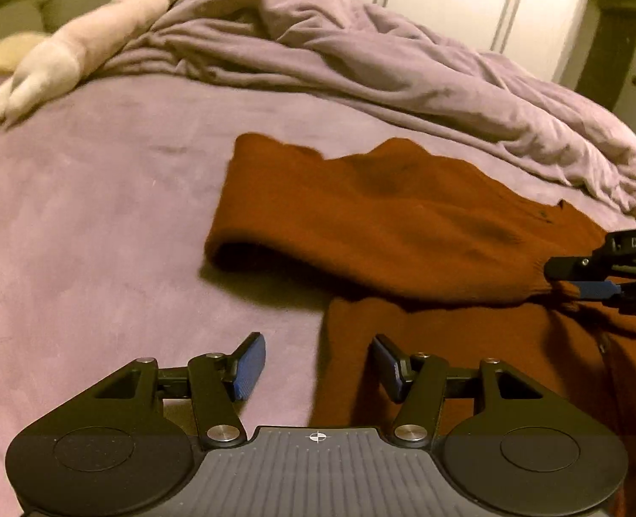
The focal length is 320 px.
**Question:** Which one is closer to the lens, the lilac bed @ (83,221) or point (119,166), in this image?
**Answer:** the lilac bed @ (83,221)

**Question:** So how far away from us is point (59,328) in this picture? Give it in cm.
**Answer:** 14.0 centimetres

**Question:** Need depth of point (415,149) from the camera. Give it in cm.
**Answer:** 32.8 centimetres

